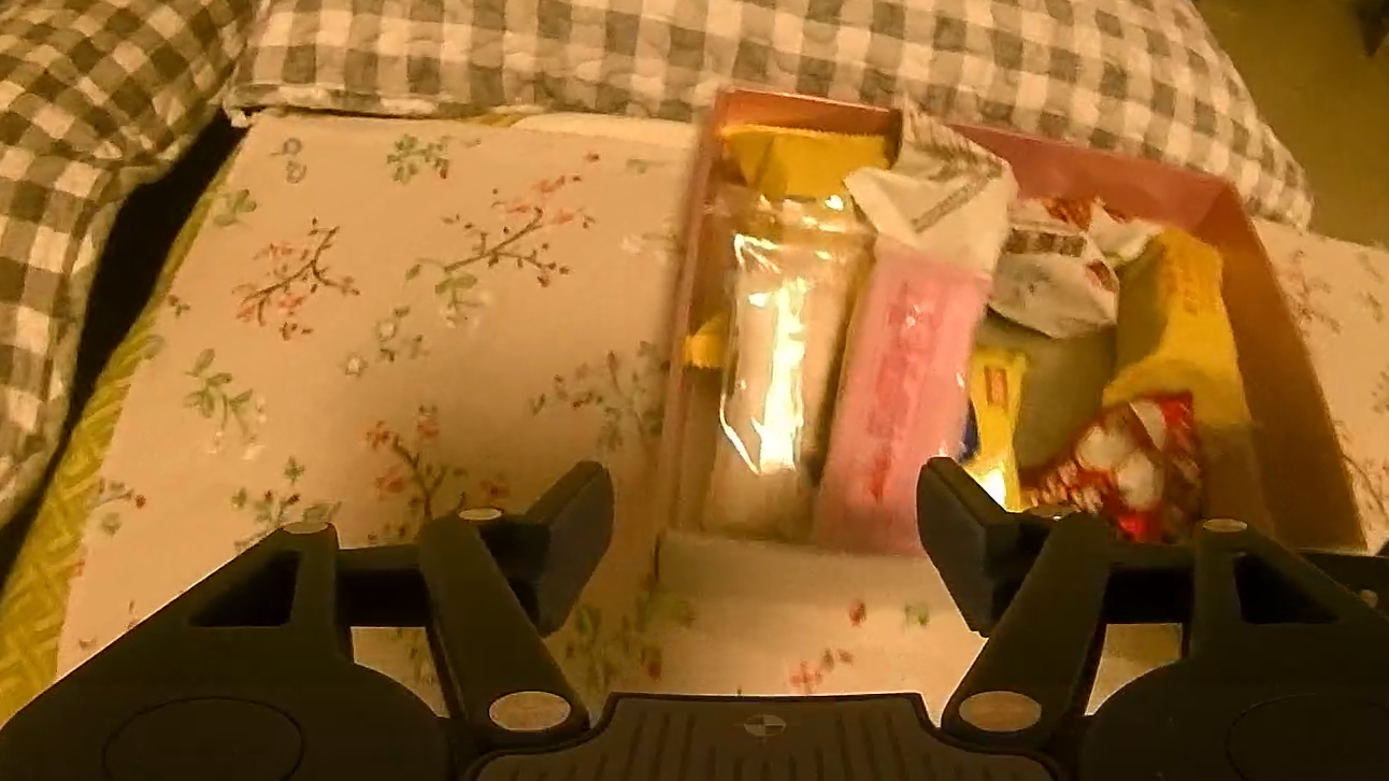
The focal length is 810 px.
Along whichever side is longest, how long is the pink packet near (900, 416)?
Around 3.5 inches
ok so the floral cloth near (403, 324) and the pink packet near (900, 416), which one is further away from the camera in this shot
The floral cloth
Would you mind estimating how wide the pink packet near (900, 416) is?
Around 1.5 inches
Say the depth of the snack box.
Around 10.5 inches
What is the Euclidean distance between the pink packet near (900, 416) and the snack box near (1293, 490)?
Around 7.3 inches
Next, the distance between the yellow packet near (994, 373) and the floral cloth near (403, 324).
Around 8.3 inches
